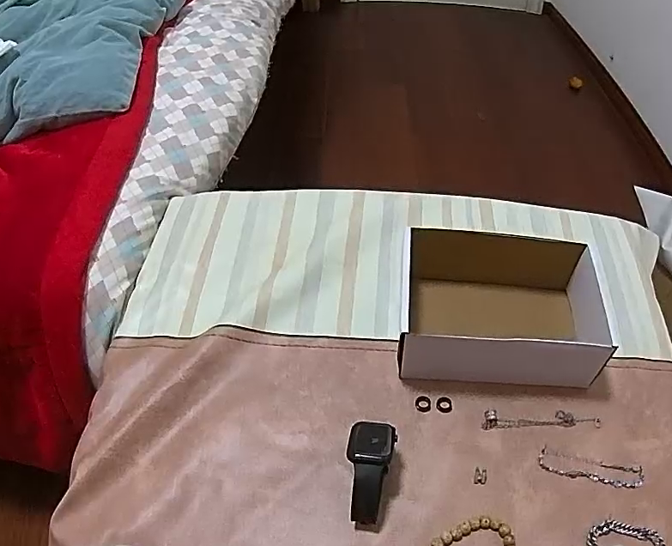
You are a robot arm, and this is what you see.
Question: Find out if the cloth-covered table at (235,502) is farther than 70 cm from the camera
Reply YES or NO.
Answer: NO

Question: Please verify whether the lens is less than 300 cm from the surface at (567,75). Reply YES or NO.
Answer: YES

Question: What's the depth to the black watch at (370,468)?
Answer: roughly 35.5 cm

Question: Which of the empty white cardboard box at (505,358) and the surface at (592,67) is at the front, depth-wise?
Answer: the empty white cardboard box at (505,358)

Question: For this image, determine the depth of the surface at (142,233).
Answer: roughly 57.2 cm

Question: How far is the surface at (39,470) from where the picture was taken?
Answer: roughly 85.2 cm

